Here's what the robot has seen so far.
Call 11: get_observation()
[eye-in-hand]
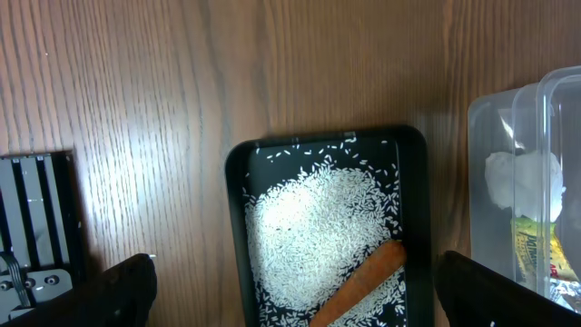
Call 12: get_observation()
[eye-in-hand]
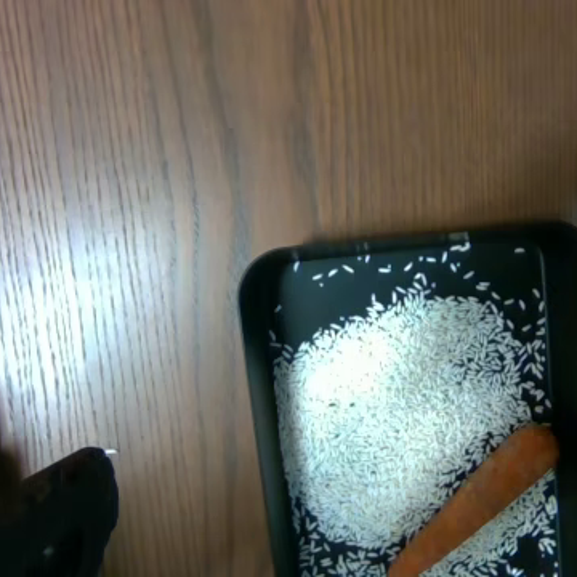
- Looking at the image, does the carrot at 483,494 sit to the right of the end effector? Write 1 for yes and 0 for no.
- 1
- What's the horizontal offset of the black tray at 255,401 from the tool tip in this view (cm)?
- left 5.8 cm
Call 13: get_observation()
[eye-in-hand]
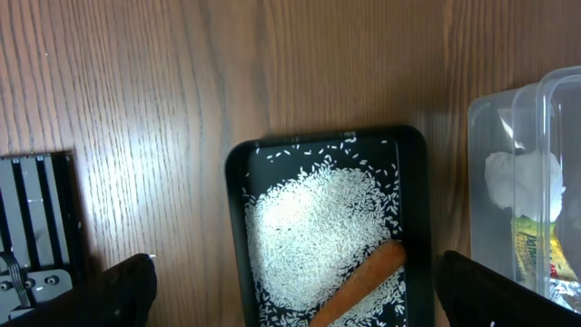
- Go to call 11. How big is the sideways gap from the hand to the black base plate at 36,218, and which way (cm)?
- left 23.0 cm
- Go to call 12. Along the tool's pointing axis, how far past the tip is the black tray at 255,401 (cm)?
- 16.8 cm
